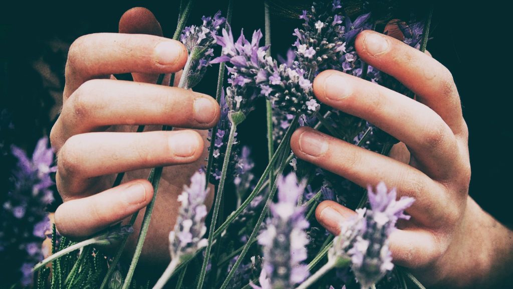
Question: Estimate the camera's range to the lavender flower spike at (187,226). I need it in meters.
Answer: 0.118

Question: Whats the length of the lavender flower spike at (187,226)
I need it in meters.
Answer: 0.039

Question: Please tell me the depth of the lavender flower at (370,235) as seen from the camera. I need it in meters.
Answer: 0.119

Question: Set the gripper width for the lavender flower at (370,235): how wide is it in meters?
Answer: 0.016

